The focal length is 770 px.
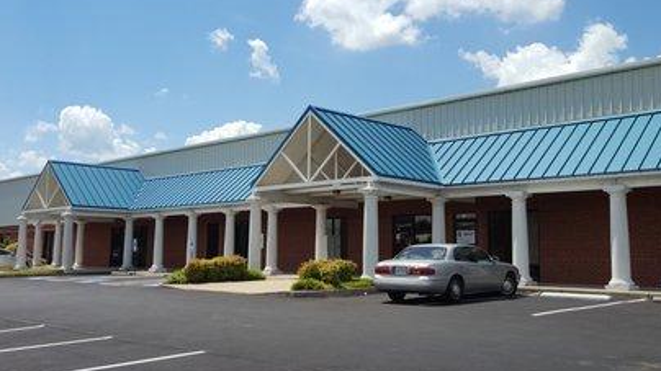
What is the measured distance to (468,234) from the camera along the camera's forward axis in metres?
27.7

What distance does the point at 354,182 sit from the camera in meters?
24.6

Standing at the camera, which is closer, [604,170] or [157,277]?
[604,170]

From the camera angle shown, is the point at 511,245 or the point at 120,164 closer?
the point at 511,245

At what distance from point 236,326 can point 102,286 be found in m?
13.9

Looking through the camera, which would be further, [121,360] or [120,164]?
[120,164]

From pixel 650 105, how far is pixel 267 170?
13.0 m

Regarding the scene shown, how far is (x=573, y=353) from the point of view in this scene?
10602mm

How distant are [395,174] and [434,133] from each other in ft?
21.8

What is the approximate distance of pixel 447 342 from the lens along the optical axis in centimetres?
1163

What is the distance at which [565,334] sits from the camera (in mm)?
12738

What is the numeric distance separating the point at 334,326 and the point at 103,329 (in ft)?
13.5

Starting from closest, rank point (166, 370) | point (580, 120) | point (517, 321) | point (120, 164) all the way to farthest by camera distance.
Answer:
point (166, 370)
point (517, 321)
point (580, 120)
point (120, 164)

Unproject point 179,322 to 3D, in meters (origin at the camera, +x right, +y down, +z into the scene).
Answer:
(-2.85, 2.58, 14.38)

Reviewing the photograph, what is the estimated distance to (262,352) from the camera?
10.6 meters

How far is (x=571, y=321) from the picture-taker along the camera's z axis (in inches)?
579

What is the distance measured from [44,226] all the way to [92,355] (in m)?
45.0

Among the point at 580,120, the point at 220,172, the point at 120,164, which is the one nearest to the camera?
the point at 580,120

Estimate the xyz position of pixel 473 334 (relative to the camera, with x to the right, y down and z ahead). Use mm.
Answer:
(2321, 2418, 12675)

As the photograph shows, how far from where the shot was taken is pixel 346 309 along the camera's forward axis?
17.3 meters

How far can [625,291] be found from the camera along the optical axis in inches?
824

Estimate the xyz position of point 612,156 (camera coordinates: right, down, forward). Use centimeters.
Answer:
(816, -86, 2257)

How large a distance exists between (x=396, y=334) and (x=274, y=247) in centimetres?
1892
